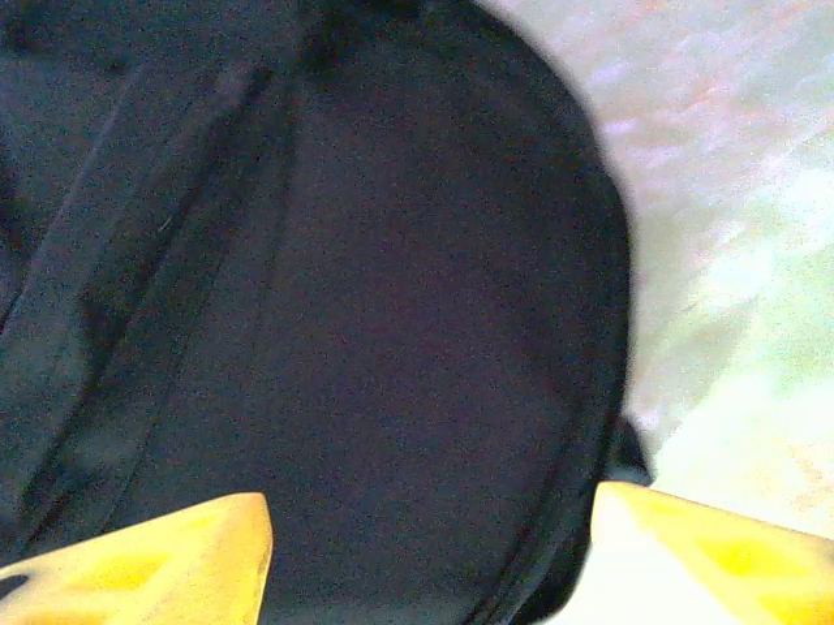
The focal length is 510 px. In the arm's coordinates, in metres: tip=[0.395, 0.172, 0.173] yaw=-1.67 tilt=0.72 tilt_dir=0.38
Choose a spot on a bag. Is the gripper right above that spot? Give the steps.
Bag: at (391, 324)
Going straight down, the gripper lands at: (530, 463)
Offset right in the picture ≈ -0.053 m
Offset up in the picture ≈ 0.054 m
Picture right, in the arm's axes = (cos(yaw), sin(yaw)) = (cos(-1.67), sin(-1.67)) = (-0.099, -0.995)
Picture up, in the arm's axes = (-sin(yaw), cos(yaw)) = (0.995, -0.099)
Move = offset right × picture right + offset up × picture up = -0.053 × (-0.099, -0.995) + 0.054 × (0.995, -0.099) = (0.059, 0.047) m
Goal = tip + move = (0.395, 0.172) + (0.059, 0.047) = (0.454, 0.219) m
Length of the move = √(0.059² + 0.047²) = 0.075 m
Lined up (within 0.02 m)? 0.075 ≥ 0.02, so no
